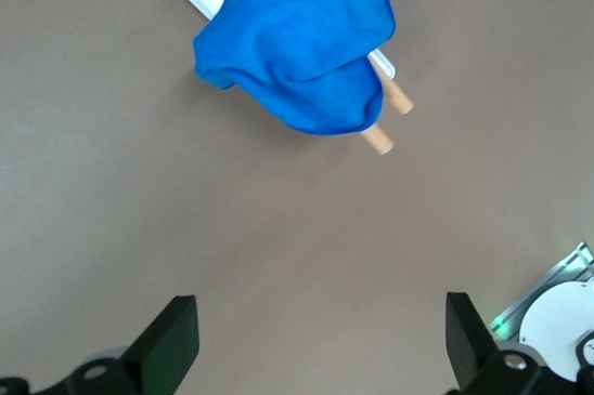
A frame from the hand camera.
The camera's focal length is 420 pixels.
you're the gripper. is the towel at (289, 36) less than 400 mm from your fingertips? yes
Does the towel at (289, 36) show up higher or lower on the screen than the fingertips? higher
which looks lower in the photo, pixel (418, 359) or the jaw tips pixel (418, 359)
